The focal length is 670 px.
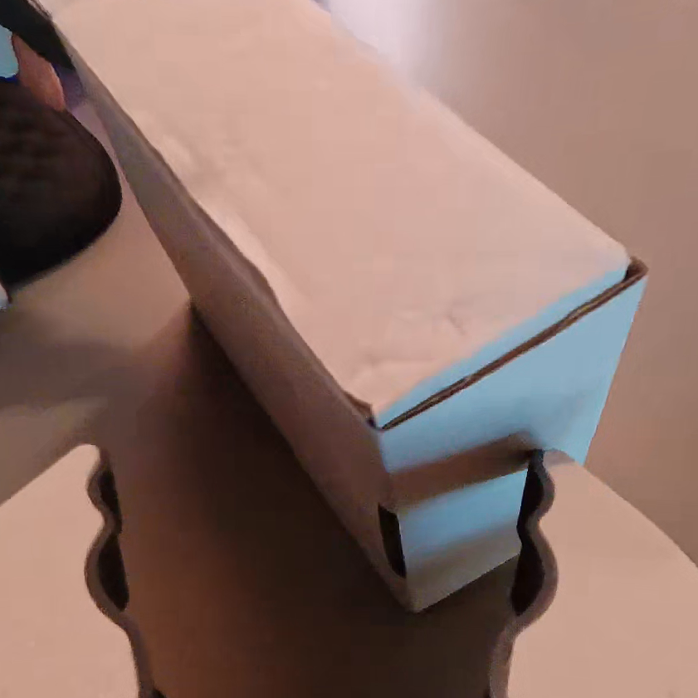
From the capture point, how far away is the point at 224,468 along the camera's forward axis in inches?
8.56

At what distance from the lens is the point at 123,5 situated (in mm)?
186

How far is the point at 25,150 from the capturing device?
299 millimetres

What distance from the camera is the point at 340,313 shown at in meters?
0.115

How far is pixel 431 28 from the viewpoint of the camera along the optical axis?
423mm

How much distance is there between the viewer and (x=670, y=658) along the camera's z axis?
2.94 inches

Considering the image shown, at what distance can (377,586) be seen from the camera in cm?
19.1

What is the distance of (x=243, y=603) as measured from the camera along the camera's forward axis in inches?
7.29
